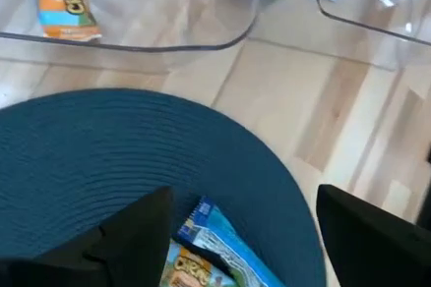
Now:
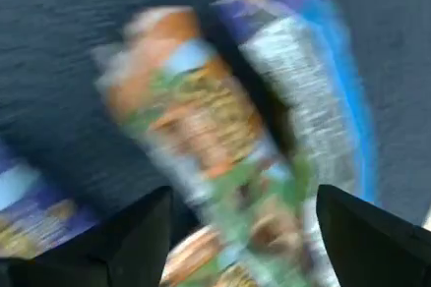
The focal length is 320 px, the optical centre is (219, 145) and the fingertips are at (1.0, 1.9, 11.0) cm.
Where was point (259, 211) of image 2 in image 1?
out of view
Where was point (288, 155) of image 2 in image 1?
[228, 272]
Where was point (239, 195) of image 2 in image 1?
out of view
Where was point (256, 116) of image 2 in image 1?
[206, 263]
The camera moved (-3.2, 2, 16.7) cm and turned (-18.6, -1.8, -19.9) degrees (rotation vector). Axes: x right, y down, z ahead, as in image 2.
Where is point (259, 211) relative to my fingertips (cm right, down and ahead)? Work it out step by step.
Match in image 1: out of view, so can't triangulate
Depth ≈ 12.0 cm
Right of the camera = (x - centre x) * depth / focal length = (259 - 219) * 12.0 / 320 = 1.5 cm
Down from the camera = (y - centre y) * depth / focal length = (211 - 145) * 12.0 / 320 = 2.5 cm
Offset = (right, down, depth) - fingertips = (1.5, 2.5, 12.0) - (1.0, 1.9, 11.0) = (0.5, 0.6, 1.0) cm
Is that point where the fingertips would close? maybe
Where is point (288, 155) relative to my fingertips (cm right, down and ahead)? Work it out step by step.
Match in image 1: (228, 272)
Lens distortion: small
With the camera's turn undone = (228, 272) rotated by (18.6, 1.8, 19.9) degrees = (213, 161)
Disparity in x = 213 - 288 = -75 px
Pixels from centre = 213 - 219 = -6 px
Depth = (focal length * move right - pixels from centre * move ahead) / disparity = (320 * (-3.2) - (-6) * 16.7) / (-75) = (-1024 - (-100.2)) / (-75) = -923.8 / (-75) = 12.3 cm
Right of the camera = (x - centre x) * depth / focal length = (288 - 219) * 12.3 / 320 = 2.7 cm
Down from the camera = (y - centre y) * depth / focal length = (155 - 145) * 12.3 / 320 = 0.4 cm
Offset = (right, down, depth) - fingertips = (2.7, 0.4, 12.3) - (1.0, 1.9, 11.0) = (1.7, -1.5, 1.3) cm
Is that point where the fingertips would close? no
